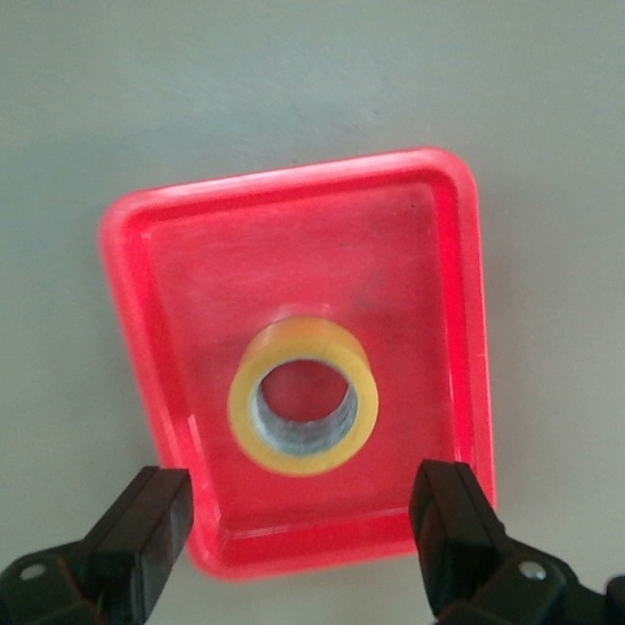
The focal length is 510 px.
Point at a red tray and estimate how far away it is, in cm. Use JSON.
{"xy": [365, 244], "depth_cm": 38.4}
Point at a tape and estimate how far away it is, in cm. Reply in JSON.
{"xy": [292, 448], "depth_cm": 39.0}
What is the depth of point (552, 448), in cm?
44.5
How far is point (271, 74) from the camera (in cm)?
34.7
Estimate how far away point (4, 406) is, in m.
0.409
